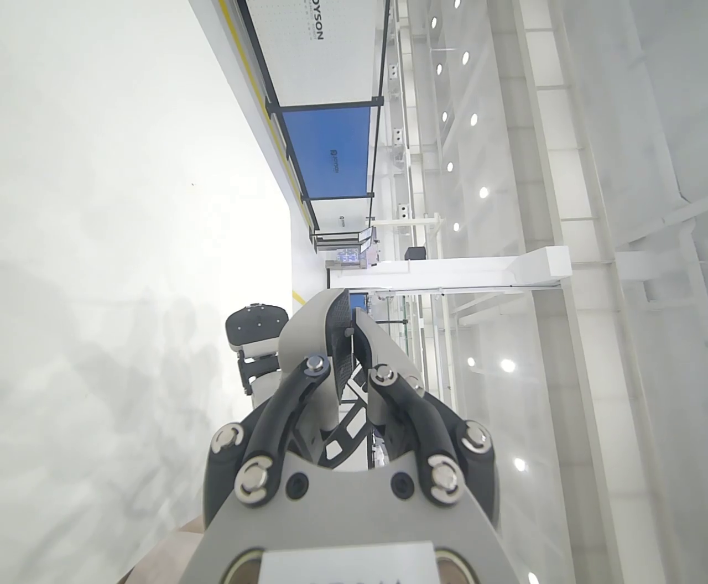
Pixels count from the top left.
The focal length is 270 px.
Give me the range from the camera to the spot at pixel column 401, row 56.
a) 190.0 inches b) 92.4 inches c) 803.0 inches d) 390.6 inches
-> a) 190.0 inches
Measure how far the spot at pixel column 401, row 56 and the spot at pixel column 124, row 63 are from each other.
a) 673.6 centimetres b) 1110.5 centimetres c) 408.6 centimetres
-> a) 673.6 centimetres
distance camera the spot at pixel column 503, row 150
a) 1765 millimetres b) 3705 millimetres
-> b) 3705 millimetres
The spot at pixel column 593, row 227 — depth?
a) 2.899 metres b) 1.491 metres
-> a) 2.899 metres
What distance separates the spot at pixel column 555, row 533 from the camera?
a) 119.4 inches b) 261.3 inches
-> a) 119.4 inches
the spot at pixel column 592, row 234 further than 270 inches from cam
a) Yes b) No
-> b) No
